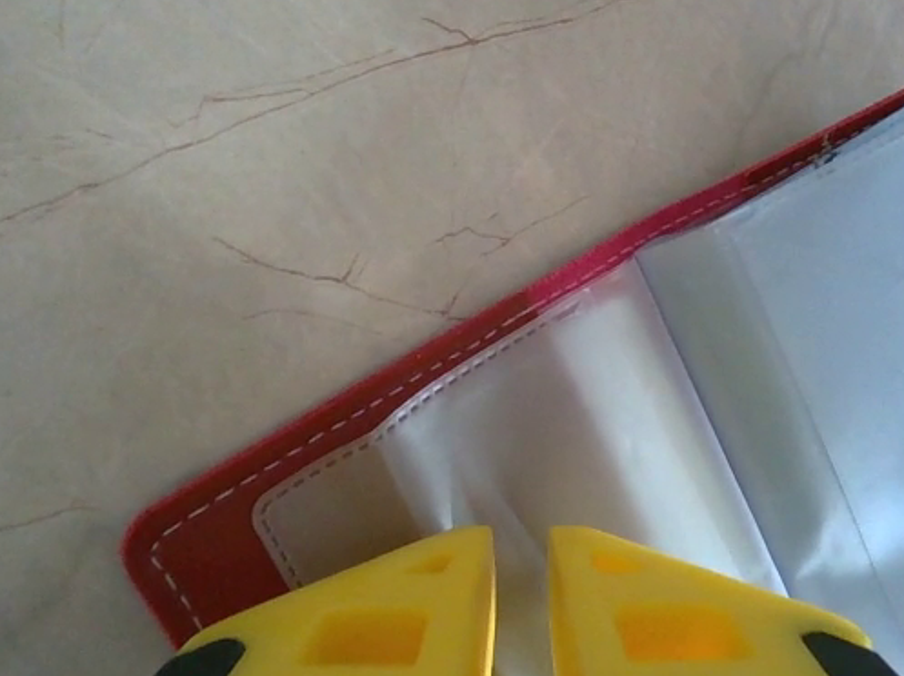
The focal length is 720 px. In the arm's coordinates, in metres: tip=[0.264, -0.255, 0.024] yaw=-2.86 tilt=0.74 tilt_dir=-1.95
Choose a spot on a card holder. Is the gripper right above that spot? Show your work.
Card holder: pixel (488, 344)
Spot straight below the gripper: (495, 553)
Gap right in the image ≈ -0.001 m
Gap up in the image ≈ 0.029 m
Image right, in the arm's axes = (cos(yaw), sin(yaw)) = (cos(-2.86), sin(-2.86)) = (-0.961, -0.278)
Image up, in the arm's axes = (-sin(yaw), cos(yaw)) = (0.278, -0.961)
Move = gap right × image right + gap up × image up = -0.001 × (-0.961, -0.278) + 0.029 × (0.278, -0.961) = (0.009, -0.028) m
Goal = tip + move = (0.264, -0.255) + (0.009, -0.028) = (0.273, -0.283) m
Distance to move = √(0.009² + (-0.028)²) = 0.029 m
Lined up (within 0.02 m)? 0.029 ≥ 0.02, so no
